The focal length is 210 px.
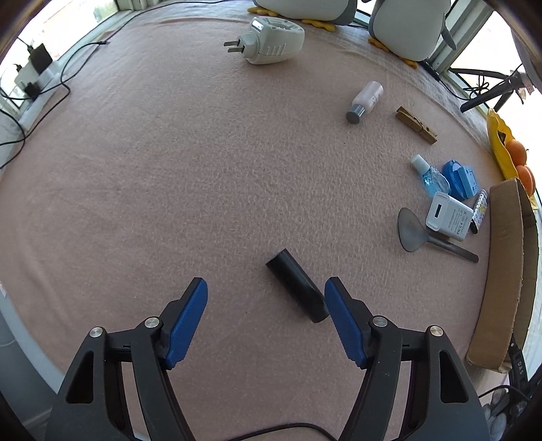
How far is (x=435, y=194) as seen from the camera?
0.145m

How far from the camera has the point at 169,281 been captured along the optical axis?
0.418 ft

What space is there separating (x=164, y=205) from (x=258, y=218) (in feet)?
0.227

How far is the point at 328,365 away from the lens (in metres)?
0.123

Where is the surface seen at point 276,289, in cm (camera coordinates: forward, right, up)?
(13.2, 0.6, -4.2)

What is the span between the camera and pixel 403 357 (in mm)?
58

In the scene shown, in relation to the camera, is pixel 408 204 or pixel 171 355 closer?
pixel 171 355

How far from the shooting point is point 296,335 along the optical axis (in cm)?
12.7

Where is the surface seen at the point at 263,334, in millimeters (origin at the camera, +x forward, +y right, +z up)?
(126, -2, -73)

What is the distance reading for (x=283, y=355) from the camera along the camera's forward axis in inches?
4.85

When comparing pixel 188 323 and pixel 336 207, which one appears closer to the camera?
pixel 188 323

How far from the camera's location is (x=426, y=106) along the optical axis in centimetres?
19.2

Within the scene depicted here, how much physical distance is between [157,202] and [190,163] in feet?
0.126

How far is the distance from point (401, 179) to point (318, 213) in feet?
0.304

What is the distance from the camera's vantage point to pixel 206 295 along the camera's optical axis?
10.6 centimetres

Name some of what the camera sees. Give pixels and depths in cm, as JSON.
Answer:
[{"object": "pink blanket", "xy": [190, 176], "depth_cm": 14.3}]

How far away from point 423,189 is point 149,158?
0.819 ft

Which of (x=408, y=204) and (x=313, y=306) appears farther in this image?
(x=408, y=204)
